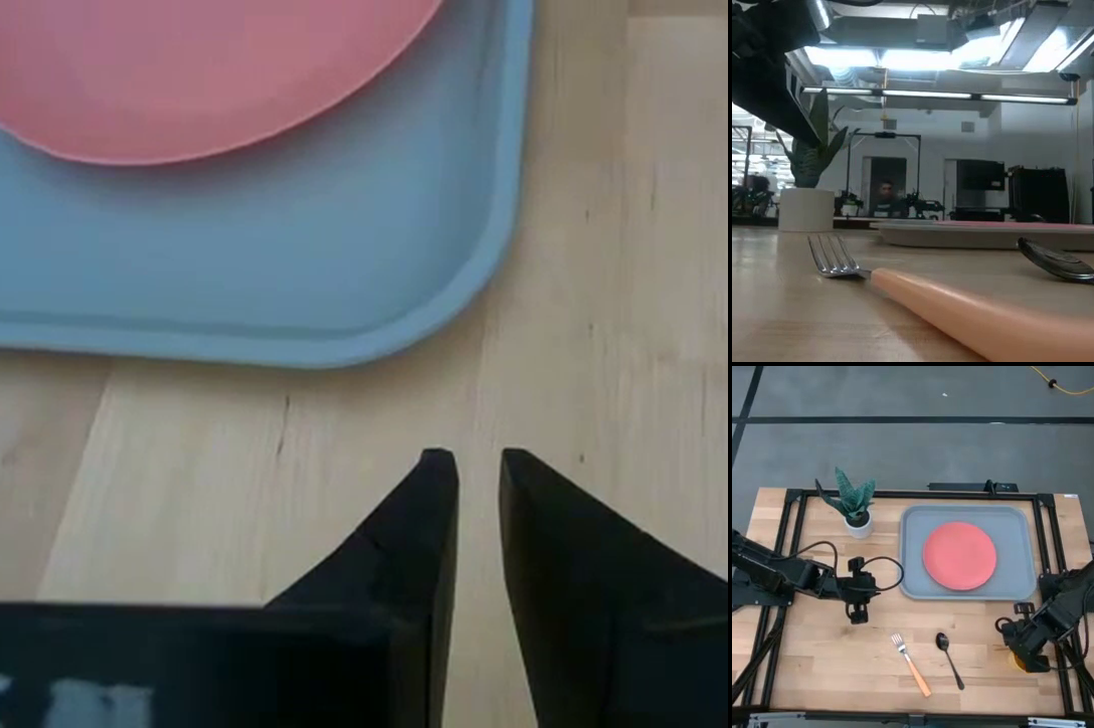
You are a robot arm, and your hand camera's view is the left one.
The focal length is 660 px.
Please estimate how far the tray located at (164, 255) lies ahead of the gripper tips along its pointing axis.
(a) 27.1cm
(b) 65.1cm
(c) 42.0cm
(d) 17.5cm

(d) 17.5cm

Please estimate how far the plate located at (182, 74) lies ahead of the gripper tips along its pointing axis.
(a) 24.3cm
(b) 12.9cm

(a) 24.3cm

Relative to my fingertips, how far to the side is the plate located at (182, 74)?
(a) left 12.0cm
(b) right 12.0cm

(a) left 12.0cm

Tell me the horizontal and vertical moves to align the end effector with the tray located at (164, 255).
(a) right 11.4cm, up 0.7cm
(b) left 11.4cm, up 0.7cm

(b) left 11.4cm, up 0.7cm

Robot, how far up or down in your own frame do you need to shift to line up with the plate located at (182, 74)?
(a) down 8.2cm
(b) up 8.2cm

(b) up 8.2cm

